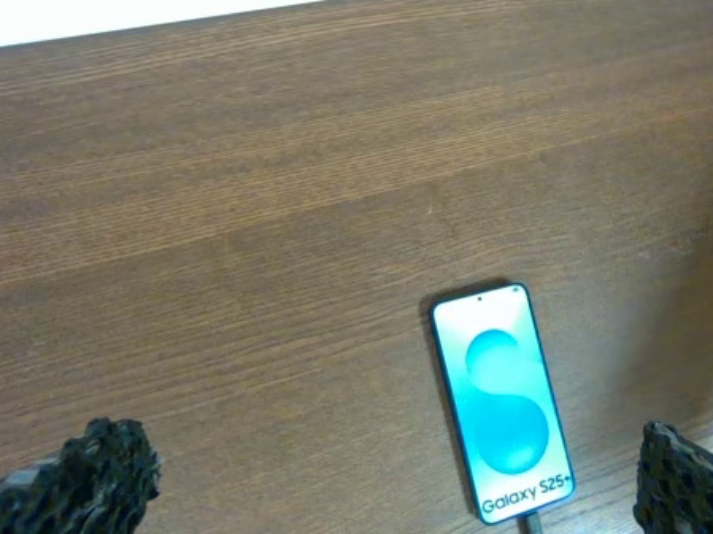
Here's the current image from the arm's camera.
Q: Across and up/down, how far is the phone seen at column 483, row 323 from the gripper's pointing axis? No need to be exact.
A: 6 centimeters to the right, 12 centimeters down
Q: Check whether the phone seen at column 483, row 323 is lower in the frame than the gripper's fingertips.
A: no
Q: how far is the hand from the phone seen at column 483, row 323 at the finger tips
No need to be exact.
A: roughly 28 centimeters
